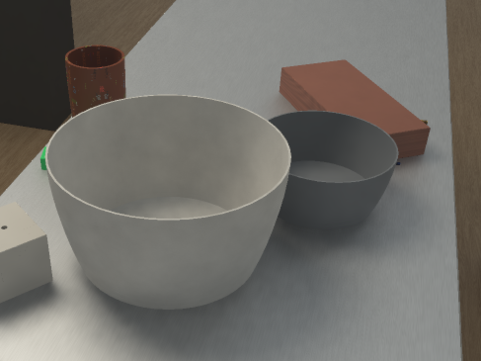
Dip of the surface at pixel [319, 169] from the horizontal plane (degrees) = 0
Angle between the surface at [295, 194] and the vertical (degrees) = 8
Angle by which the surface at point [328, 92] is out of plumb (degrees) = 90
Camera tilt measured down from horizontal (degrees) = 32
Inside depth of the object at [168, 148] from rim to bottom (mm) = 118
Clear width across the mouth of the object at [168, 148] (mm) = 228
